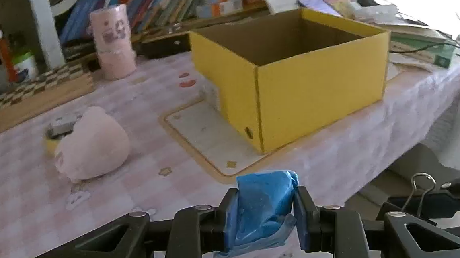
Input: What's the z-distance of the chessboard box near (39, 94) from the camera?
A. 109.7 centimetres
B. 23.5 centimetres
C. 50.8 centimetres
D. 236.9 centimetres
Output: C
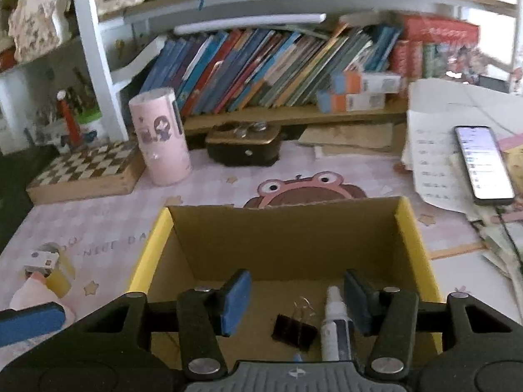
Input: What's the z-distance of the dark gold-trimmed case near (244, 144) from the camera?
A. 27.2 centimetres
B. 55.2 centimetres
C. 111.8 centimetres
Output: B
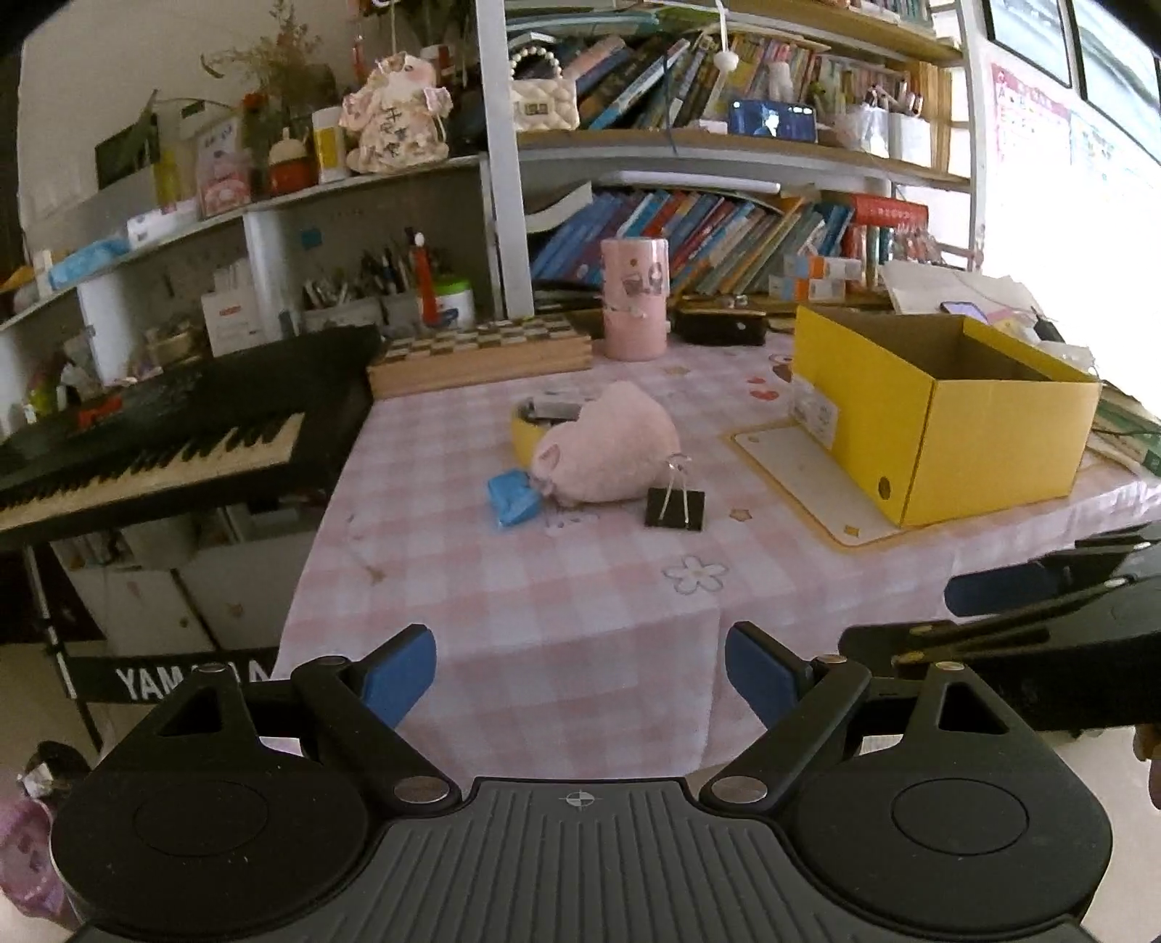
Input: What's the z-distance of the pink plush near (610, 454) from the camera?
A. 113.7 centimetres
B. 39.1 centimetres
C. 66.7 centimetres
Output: B
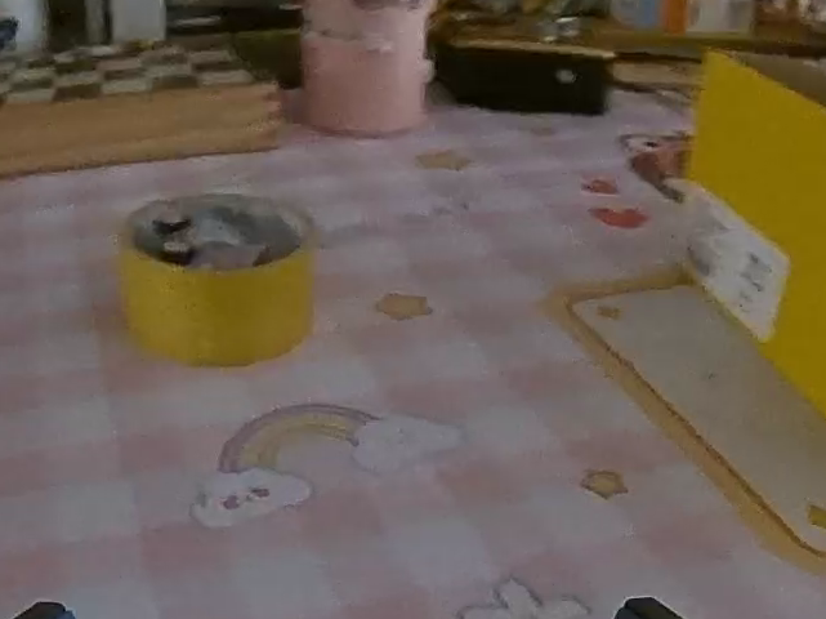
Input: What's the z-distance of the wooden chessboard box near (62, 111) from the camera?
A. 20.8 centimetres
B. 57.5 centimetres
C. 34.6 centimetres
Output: B
